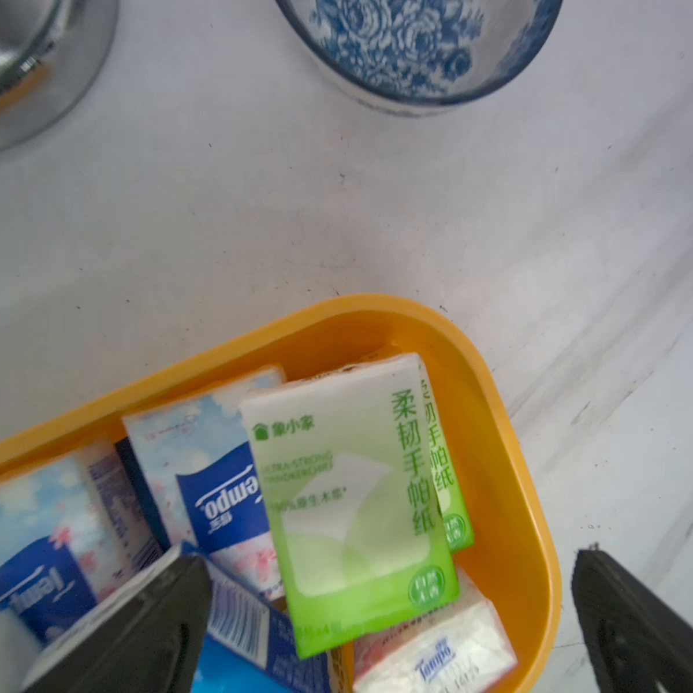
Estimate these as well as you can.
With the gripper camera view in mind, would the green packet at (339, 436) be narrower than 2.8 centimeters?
Nope.
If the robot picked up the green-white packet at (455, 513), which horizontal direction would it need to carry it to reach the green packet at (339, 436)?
left
